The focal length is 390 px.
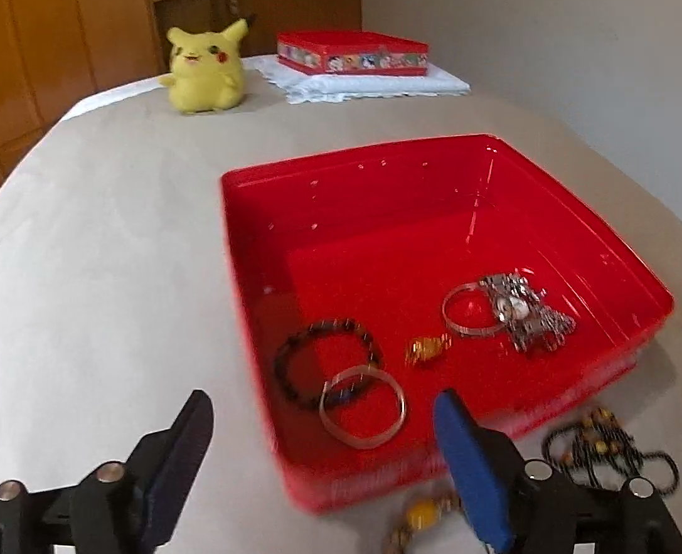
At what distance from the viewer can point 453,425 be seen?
99 mm

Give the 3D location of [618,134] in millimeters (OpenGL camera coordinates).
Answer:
(838, 435, -876)

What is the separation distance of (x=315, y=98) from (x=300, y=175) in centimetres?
37.3

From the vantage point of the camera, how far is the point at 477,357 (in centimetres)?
23.0

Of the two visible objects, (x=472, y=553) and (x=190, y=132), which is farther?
(x=190, y=132)

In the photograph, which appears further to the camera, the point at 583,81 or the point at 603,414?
the point at 583,81

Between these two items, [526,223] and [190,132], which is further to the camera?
[190,132]

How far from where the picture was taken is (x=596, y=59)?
845mm

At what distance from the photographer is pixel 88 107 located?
73.9cm

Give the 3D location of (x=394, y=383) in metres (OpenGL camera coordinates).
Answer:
(0.032, -0.061, -0.215)

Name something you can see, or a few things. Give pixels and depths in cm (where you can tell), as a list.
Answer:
- silver bangle (362, 405)
- yellow bead (421, 513): 15.6 cm
- beige bedspread (85, 255): 30.5 cm
- dark bead bracelet (298, 361)

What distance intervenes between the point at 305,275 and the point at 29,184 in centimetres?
50.0

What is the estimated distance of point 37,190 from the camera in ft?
1.38

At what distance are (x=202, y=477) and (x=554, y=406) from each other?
0.19m

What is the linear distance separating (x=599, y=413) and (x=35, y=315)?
1.398 ft

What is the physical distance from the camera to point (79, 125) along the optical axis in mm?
624

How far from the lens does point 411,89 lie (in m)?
0.62

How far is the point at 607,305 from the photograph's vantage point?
23.6 cm
